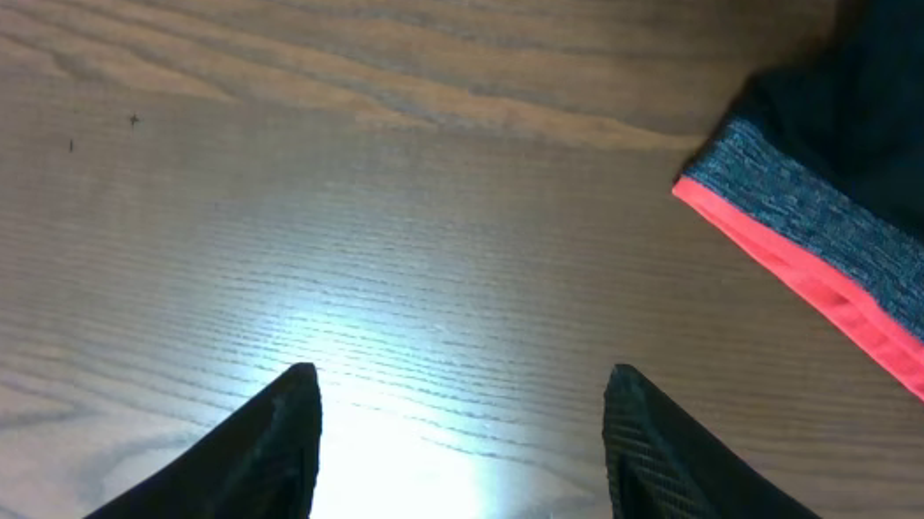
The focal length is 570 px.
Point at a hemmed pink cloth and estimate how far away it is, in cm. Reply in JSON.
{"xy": [817, 282], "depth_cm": 27.7}
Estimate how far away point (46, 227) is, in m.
0.309
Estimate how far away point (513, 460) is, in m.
0.300
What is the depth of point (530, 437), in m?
0.298
